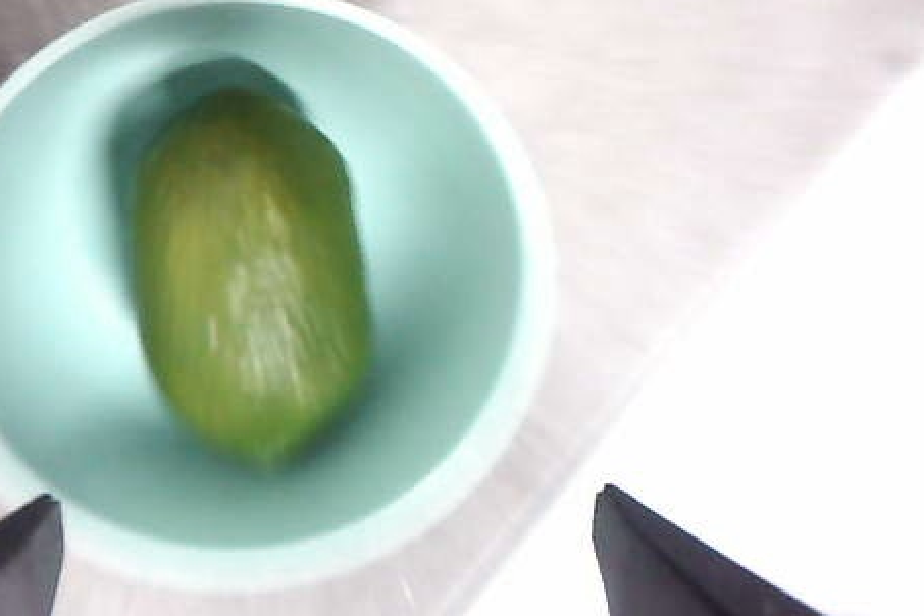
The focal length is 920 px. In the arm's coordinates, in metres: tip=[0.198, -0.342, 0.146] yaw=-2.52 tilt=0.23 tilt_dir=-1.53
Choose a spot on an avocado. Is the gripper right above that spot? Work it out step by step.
Avocado: at (251, 278)
Spot straight below the gripper: (292, 377)
Gap right in the image: about -0.009 m
Gap up in the image: about 0.022 m
Image right, in the arm's axes = (cos(yaw), sin(yaw)) = (cos(-2.52), sin(-2.52)) = (-0.813, -0.582)
Image up, in the arm's axes = (-sin(yaw), cos(yaw)) = (0.582, -0.813)
Move = gap right * image right + gap up * image up = -0.009 * (-0.813, -0.582) + 0.022 * (0.582, -0.813) = (0.020, -0.013) m
Target = tip + move = (0.198, -0.342) + (0.020, -0.013) = (0.218, -0.355) m
Length of the move = sqrt(0.020^2 + (-0.013)^2) = 0.024 m
Lined up (within 0.02 m)? 0.024 >= 0.02, so no
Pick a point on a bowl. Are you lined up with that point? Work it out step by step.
Bowl: at (1, 315)
Spot straight below the gripper: (292, 377)
Gap right in the image: about -0.060 m
Gap up in the image: about 0.014 m
Image right, in the arm's axes = (cos(yaw), sin(yaw)) = (cos(-2.52), sin(-2.52)) = (-0.813, -0.582)
Image up, in the arm's axes = (-sin(yaw), cos(yaw)) = (0.582, -0.813)
Move = gap right * image right + gap up * image up = -0.060 * (-0.813, -0.582) + 0.014 * (0.582, -0.813) = (0.057, 0.024) m
Target = tip + move = (0.198, -0.342) + (0.057, 0.024) = (0.255, -0.318) m
Length of the move = sqrt(0.057^2 + 0.024^2) = 0.062 m
Lined up (within 0.02 m)? 0.062 >= 0.02, so no
